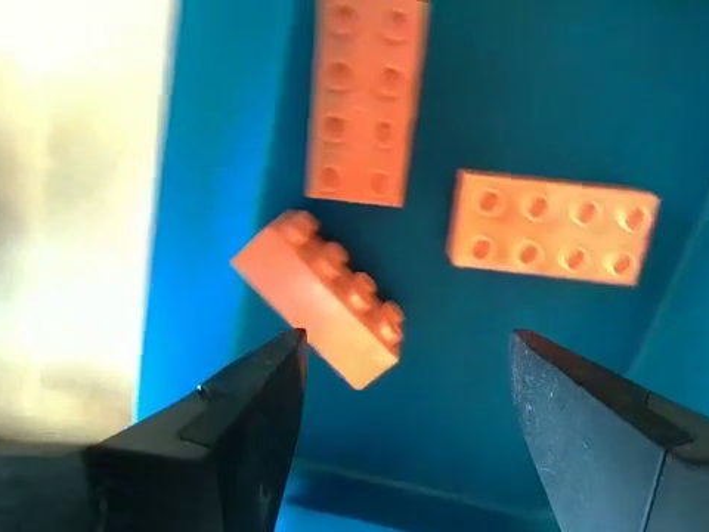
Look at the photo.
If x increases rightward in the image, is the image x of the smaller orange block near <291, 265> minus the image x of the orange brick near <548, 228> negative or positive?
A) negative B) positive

A) negative

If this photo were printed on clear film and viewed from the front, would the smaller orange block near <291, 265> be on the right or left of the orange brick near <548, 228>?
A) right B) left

B) left

